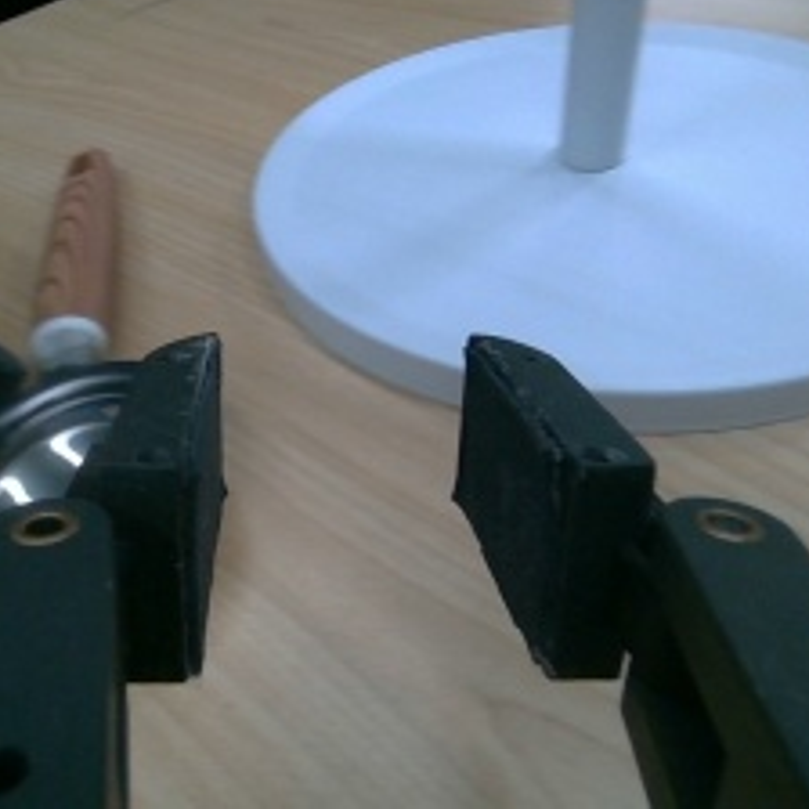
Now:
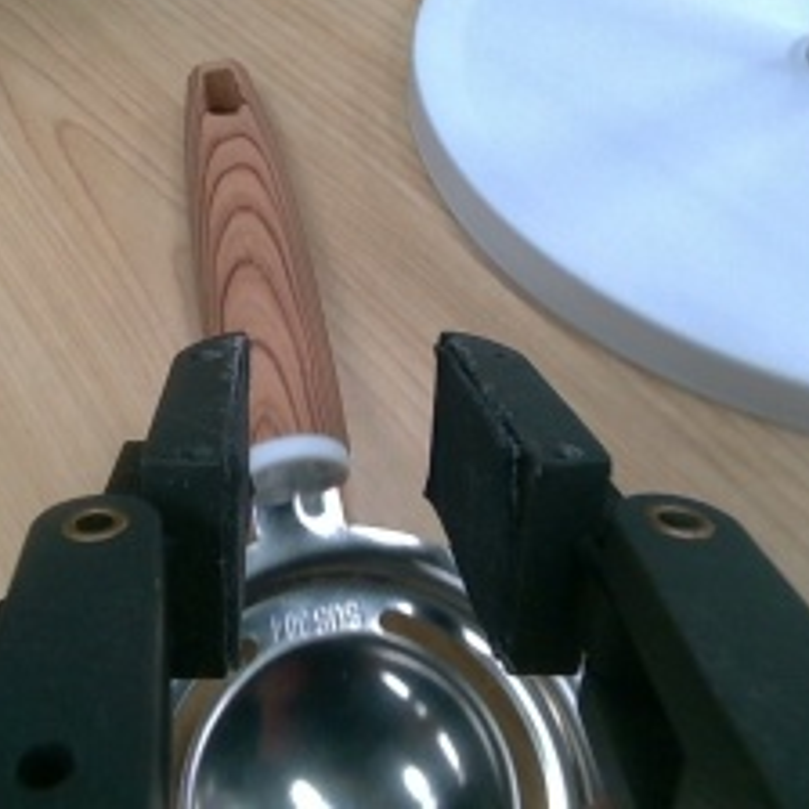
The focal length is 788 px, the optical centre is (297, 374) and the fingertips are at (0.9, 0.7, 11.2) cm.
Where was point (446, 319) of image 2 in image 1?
[303, 403]
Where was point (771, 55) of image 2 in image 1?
[530, 163]
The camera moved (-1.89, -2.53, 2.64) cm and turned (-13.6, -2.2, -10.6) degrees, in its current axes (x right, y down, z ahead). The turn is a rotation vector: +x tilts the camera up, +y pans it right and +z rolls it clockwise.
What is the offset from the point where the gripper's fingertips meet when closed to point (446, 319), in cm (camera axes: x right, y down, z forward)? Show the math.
Match in image 1: (303, 403)
Lens distortion: small
Without the rotation = (303, 403) rotated by (13.6, 2.2, 10.6) degrees = (346, 218)
Shift in y = 218 - 319 = -101 px
Pixels from centre = 218 - 374 = -156 px
Depth = (focal length · move down - pixels from centre · move ahead) / shift = (788 · (-2.53) - (-156) · 2.64) / (-101) = (-1993.64 - (-411.84)) / (-101) = -1581.8 / (-101) = 15.7 cm
Right of the camera = (x - centre x) · depth / focal length = (446 - 297) · 15.7 / 788 = 3.0 cm
Down from the camera = (y - centre y) · depth / focal length = (319 - 374) · 15.7 / 788 = -1.1 cm
Offset = (right, down, depth) - fingertips = (3.0, -1.1, 15.7) - (0.9, 0.7, 11.2) = (2.1, -1.8, 4.5) cm
Between the fingers? no
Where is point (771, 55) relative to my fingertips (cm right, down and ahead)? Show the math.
Match in image 1: (530, 163)
Lens distortion: small
Without the rotation = (530, 163) rotated by (13.6, 2.2, 10.6) degrees = (644, -2)
Shift in x = 644 - 771 = -127 px
Pixels from centre = 644 - 297 = 347 px
Depth = (focal length · move right - pixels from centre · move ahead) / shift = (788 · (-1.89) - 347 · 2.64) / (-127) = (-1489.32 - 916.08) / (-127) = -2405.4 / (-127) = 18.9 cm
Right of the camera ≈ 11.5 cm
Down from the camera ≈ -7.8 cm
Offset = (right, down, depth) - fingertips = (11.5, -7.8, 18.9) - (0.9, 0.7, 11.2) = (10.6, -8.5, 7.7) cm
Between the fingers? no
